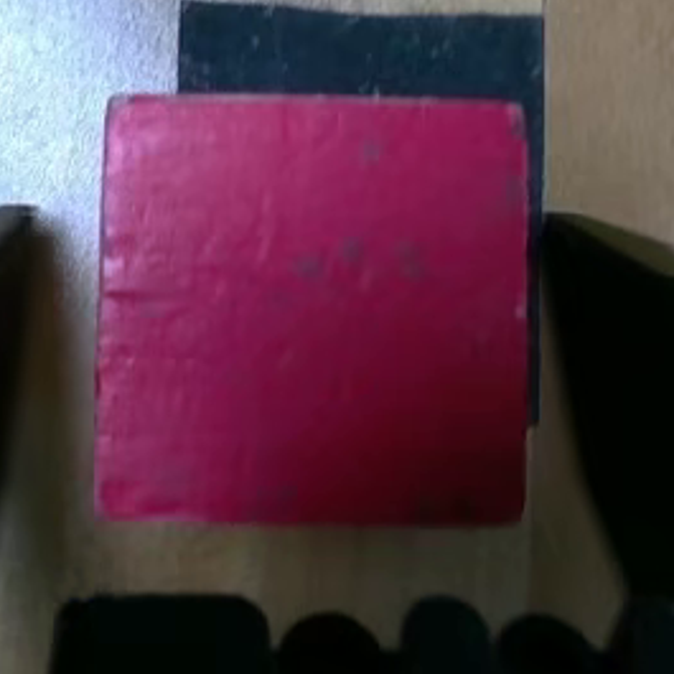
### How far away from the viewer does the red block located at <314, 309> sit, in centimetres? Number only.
9.7

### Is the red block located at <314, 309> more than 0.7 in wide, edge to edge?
yes

